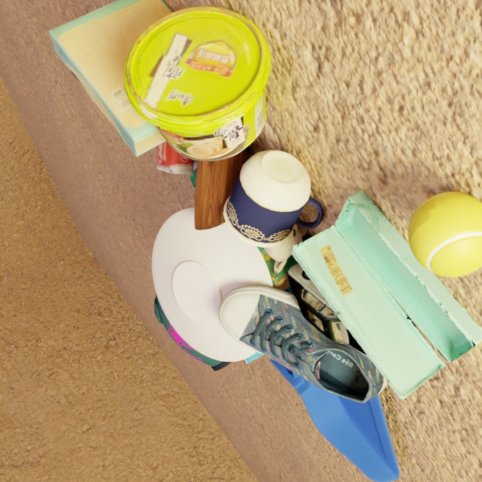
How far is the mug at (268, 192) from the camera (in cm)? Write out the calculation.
Endpoints: (224, 206), (322, 206)
Real size ≈ 11.1 cm
Size in pixels = 322 - 224 = 98 px
Focal length ≈ 640 px
Distance from the camera = focal length * real size / size in pixels = 640 * 11.1 / 98 = 72.5 cm
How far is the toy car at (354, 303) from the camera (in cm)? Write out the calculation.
Endpoints: (309, 239), (397, 353)
Real size ≈ 17.1 cm
Size in pixels = sqrt((397 - 309)^2 + (353 - 239)^2) = 144 px
Distance from the camera = focal length * real size / size in pixels = 640 * 17.1 / 144 = 76.0 cm
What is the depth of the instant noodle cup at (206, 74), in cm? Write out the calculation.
Endpoints: (199, 7), (199, 161)
Real size ≈ 15.9 cm
Size in pixels = 161 - 7 = 154 px
Distance from the camera = focal length * real size / size in pixels = 640 * 15.9 / 154 = 66.1 cm
